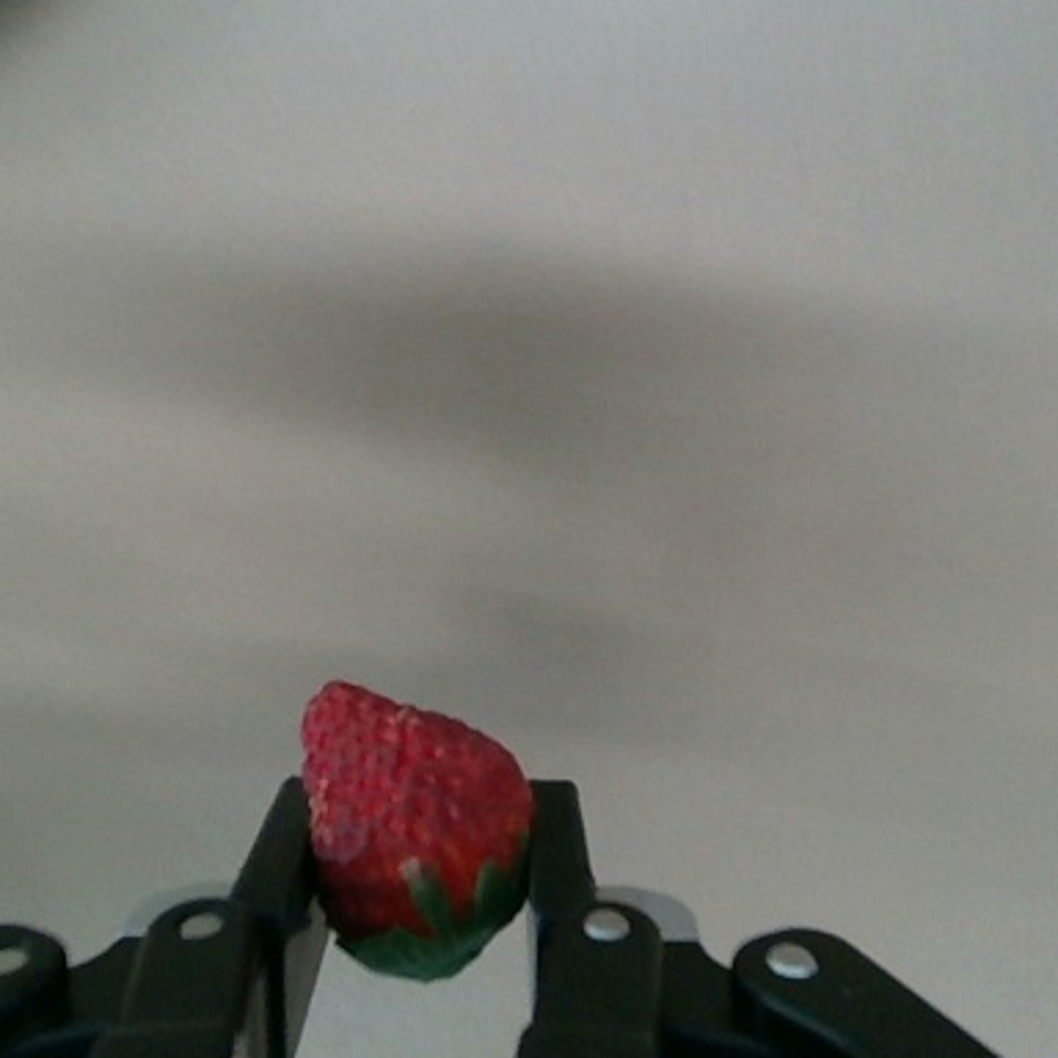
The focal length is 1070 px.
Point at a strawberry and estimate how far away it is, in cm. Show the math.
Location: (420, 805)
Opposite edges: (397, 974), (423, 710)
Apparent size = sqrt((423 - 397)^2 + (974 - 710)^2) = 265 px
Actual size: about 3.3 cm
Depth = focal length * actual size / apparent size = 1070 * 3.3 / 265 = 13.3 cm
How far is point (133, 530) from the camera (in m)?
0.230
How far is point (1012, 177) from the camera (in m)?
0.203
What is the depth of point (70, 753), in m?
0.249
